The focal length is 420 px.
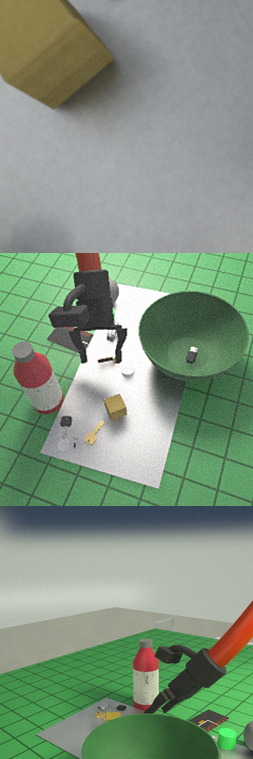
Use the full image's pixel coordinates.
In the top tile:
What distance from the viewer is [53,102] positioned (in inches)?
6.36

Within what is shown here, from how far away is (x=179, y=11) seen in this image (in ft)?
0.515

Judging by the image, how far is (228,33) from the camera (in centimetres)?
14.7

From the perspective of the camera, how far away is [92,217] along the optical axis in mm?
147

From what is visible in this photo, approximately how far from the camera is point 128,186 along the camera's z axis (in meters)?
0.146

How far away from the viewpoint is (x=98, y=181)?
150 mm

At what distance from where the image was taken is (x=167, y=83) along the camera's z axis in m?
0.150

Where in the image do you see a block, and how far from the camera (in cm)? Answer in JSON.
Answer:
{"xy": [39, 41], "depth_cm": 13.7}

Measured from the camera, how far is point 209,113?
5.57 inches
